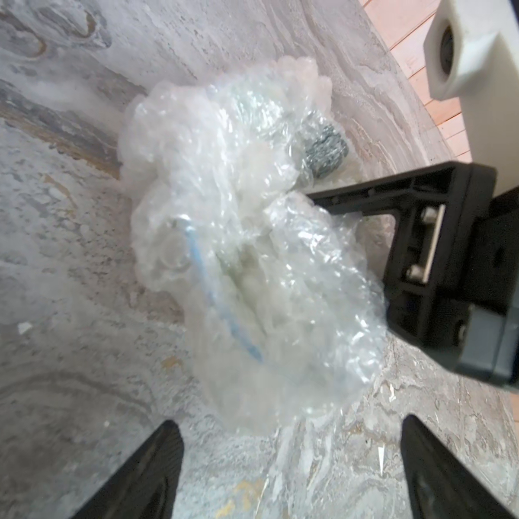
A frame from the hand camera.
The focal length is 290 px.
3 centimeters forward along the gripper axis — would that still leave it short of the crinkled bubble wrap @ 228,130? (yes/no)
Yes

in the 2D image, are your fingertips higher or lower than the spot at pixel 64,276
Lower

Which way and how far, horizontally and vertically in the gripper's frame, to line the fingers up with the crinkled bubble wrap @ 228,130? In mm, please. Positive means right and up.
(-23, 81)

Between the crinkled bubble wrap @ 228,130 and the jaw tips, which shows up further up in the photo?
The crinkled bubble wrap @ 228,130

